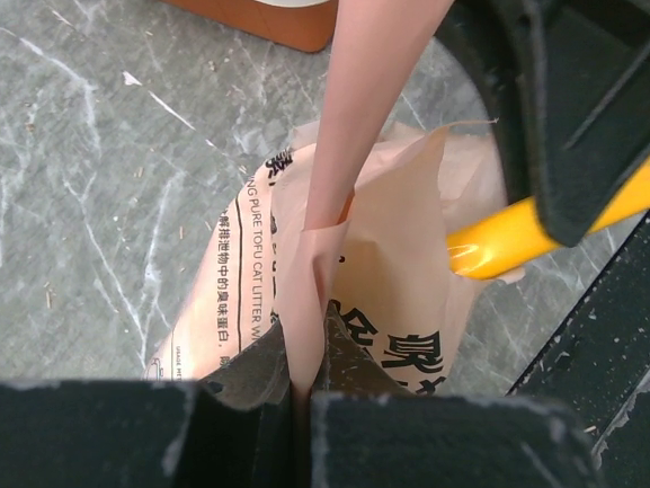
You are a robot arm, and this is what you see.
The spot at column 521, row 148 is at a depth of 7.2 inches.
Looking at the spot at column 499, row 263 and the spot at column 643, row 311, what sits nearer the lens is the spot at column 499, row 263.
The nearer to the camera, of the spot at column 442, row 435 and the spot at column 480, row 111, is the spot at column 442, row 435.
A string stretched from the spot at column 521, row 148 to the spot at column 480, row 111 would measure 8.4 inches.
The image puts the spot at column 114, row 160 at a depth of 15.3 inches.
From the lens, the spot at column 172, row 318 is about 13.5 inches away.
